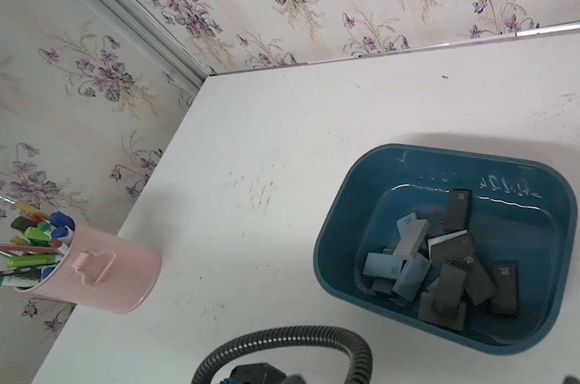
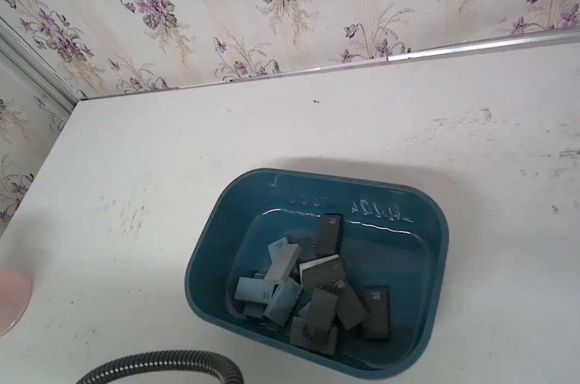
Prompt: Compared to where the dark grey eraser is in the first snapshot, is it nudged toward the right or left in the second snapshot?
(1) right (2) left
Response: 2

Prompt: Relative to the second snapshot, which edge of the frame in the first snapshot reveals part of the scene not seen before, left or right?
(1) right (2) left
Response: 2

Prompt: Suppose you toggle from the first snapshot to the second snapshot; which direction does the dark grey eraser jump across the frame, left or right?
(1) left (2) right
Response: 1

